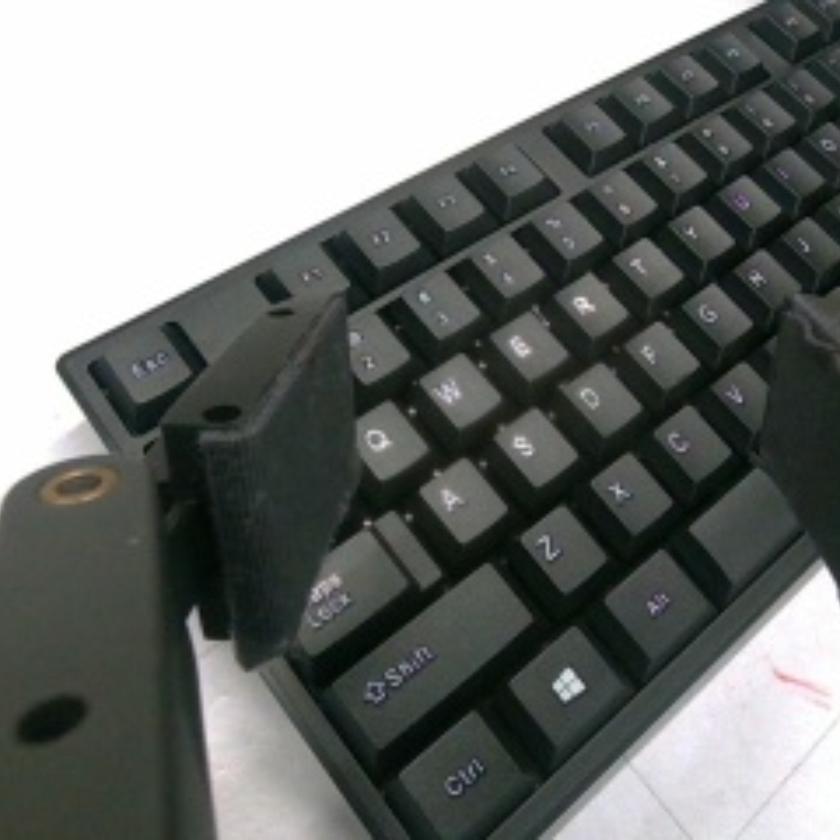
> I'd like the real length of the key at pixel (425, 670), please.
Approximately 38 millimeters
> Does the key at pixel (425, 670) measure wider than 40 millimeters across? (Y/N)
N
